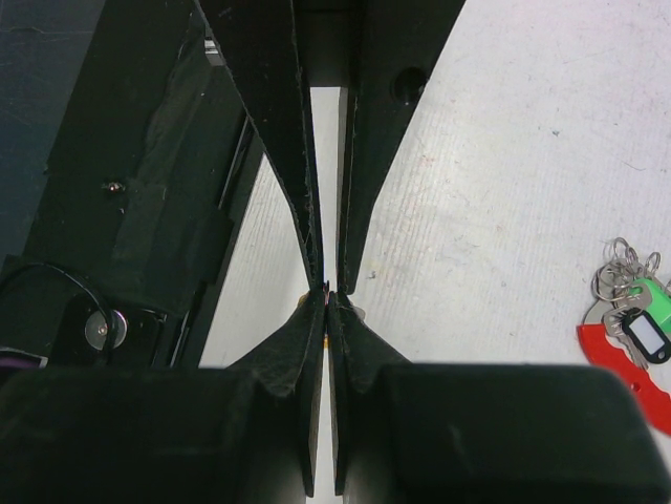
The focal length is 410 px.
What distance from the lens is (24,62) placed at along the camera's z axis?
0.32 m

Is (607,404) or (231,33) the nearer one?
(607,404)

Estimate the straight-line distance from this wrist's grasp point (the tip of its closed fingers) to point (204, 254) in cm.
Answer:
19.1

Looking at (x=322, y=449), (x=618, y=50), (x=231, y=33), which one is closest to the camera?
(x=231, y=33)

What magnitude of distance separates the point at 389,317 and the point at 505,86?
21.1 centimetres

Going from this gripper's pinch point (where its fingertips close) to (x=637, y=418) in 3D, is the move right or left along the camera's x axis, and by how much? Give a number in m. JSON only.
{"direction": "right", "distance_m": 0.026}

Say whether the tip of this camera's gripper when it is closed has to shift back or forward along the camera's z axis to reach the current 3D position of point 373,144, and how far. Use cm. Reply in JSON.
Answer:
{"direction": "back", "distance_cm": 3.7}

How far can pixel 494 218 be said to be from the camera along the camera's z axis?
0.32m

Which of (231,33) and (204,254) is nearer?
(231,33)

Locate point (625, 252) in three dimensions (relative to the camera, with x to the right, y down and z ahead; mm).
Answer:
(232, 2, 324)

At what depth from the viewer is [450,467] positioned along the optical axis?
2.9 centimetres

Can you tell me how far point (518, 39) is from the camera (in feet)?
1.12

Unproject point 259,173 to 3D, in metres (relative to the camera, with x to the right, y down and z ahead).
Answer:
(-0.057, -0.060, 0.321)

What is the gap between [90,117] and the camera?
1.046ft

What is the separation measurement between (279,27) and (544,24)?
34.8cm

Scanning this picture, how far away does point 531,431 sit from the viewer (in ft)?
0.10

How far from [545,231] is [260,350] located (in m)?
0.30

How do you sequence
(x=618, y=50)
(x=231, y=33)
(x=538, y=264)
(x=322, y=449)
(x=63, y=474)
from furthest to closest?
(x=618, y=50)
(x=538, y=264)
(x=322, y=449)
(x=231, y=33)
(x=63, y=474)

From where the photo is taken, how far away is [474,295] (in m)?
0.32

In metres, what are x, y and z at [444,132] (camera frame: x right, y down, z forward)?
(0.089, -0.094, 0.330)

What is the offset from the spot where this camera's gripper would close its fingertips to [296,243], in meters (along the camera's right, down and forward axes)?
(-0.025, -0.024, 0.167)

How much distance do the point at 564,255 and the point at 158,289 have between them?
0.31m

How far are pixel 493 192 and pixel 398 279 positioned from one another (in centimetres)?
10.3

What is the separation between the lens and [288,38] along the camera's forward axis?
0.09 metres

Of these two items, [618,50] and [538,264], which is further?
[618,50]

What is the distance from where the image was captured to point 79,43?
12.80 inches

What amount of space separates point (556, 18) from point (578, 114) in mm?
86
